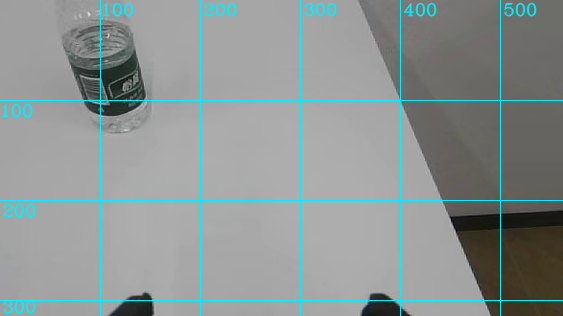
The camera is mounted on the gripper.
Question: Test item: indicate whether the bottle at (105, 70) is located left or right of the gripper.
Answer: For the bottle at (105, 70), it's left.

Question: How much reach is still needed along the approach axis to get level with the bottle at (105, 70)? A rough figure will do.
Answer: About 32 cm.

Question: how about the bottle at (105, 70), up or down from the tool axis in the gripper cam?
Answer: Nudge it up.

